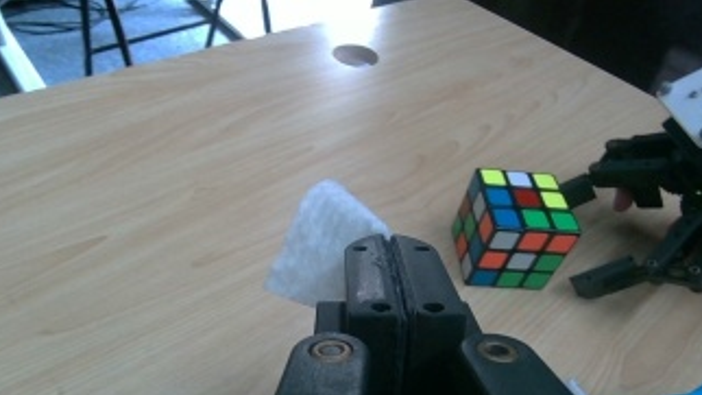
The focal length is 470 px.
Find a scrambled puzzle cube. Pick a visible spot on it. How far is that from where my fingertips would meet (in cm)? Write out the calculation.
Where the fingertips would meet: at (385, 287), depth ≈ 11.2 cm
Scrambled puzzle cube: at (517, 228), depth ≈ 27.8 cm
Ahead = object depth − fingertip depth = 27.8 − 11.2 = 16.6 cm
Right of the fingertips ≈ 9.4 cm
Down from the fingertips ≈ -2.5 cm
Distance = √(ahead² + right² + down²) = √(16.6² + 9.4² + (-2.5)²) = 19.2 cm
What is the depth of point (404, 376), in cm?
8.2
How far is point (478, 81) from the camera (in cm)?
50.0
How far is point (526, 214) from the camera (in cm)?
28.5
